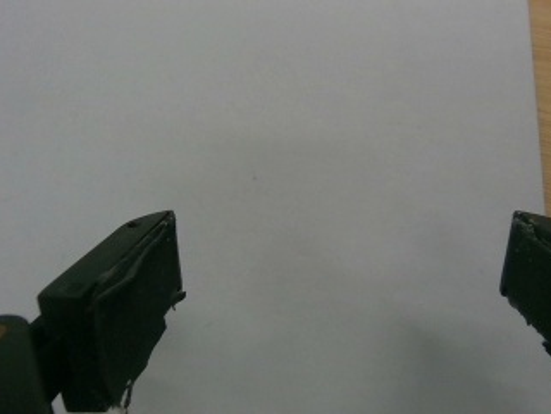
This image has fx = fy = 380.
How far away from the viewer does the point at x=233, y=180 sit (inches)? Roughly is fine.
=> Somewhere near 6 in.
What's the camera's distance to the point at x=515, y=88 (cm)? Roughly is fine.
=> It's roughly 18 cm from the lens.
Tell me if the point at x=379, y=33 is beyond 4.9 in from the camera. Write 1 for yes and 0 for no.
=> 1
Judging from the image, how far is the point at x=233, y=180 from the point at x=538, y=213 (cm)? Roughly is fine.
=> Roughly 12 cm in a straight line.
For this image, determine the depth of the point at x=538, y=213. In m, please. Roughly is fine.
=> About 0.14 m.
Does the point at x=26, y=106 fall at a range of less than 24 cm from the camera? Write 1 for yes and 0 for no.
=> 1
